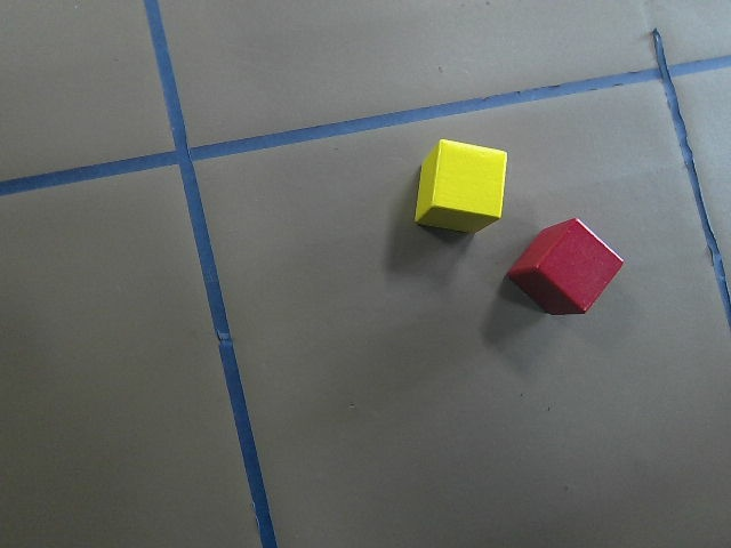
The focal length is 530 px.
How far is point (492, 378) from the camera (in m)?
0.401
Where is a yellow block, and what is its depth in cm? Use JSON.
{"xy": [463, 176], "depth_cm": 36.2}
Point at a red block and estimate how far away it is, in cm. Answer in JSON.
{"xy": [567, 265], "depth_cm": 36.6}
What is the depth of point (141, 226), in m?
0.374
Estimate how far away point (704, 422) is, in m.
0.424
